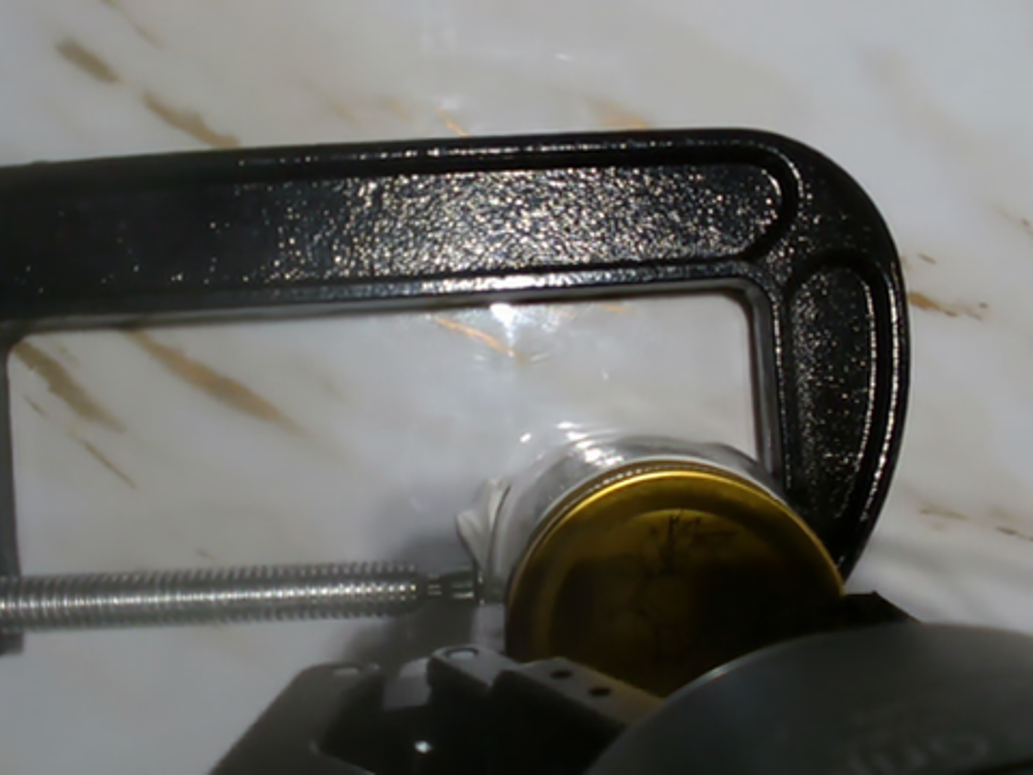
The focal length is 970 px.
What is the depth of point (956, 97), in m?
0.296
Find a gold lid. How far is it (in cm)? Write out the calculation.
Pixel: (674, 571)
Edge pixels: (506, 641), (796, 513)
Span in pixels = sqrt((796 - 506)**2 + (641 - 513)**2) = 317 px
Actual span ~ 6.8 cm
Depth = focal length * actual span / span in pixels = 970 * 6.8 / 317 = 20.8 cm
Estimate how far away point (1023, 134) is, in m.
0.296
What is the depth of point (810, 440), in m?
0.280
